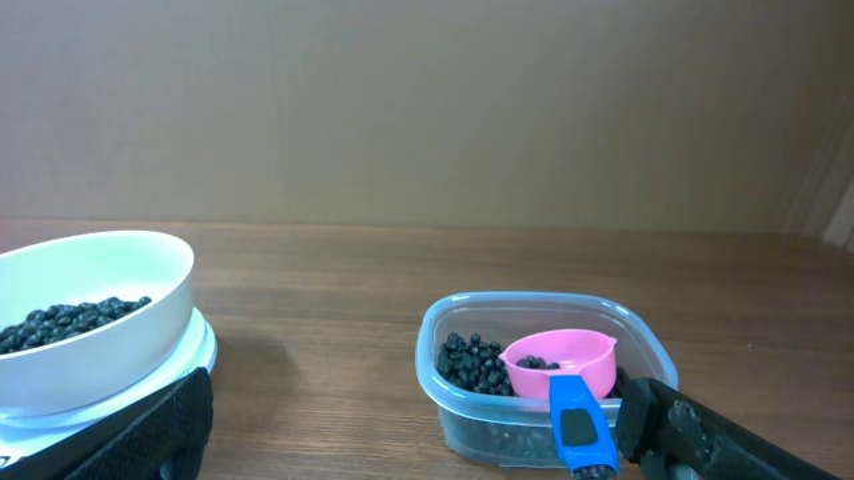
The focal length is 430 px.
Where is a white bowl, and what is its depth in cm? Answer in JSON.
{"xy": [94, 267], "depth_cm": 36.6}
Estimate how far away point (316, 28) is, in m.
0.527
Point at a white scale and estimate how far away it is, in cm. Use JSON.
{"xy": [31, 434], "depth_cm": 27.1}
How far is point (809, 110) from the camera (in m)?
0.545
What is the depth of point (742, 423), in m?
0.316
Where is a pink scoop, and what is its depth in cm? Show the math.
Pixel: (579, 348)
Endpoints: (506, 364), (614, 364)
Size in the image = 614 − 506 = 108 px
Physical size ≈ 7.3 cm
Distance = focal length × physical size / size in the image = 430 × 7.3 / 108 = 29.1 cm
